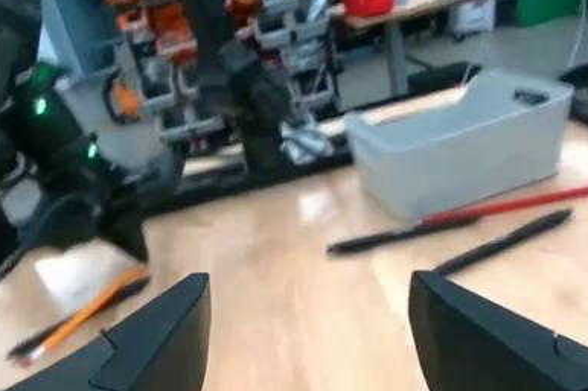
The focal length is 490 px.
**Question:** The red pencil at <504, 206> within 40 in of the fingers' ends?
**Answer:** yep

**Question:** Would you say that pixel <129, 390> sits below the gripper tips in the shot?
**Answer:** Yep.

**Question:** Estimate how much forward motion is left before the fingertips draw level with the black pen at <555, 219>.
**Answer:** Roughly 29.2 cm.

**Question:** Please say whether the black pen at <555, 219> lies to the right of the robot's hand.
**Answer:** yep

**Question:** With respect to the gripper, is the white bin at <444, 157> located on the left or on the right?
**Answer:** Should be right.

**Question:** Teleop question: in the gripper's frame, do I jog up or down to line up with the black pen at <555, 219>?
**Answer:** It's down in the gripper's frame.

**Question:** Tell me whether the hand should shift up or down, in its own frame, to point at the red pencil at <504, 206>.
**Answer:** The gripper should go down.

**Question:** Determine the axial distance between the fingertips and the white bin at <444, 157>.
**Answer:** Something like 33.9 cm.

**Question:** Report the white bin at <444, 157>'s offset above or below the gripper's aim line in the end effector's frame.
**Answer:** Shift 5.8 cm down.

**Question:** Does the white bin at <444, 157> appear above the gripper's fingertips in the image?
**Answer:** Yep.

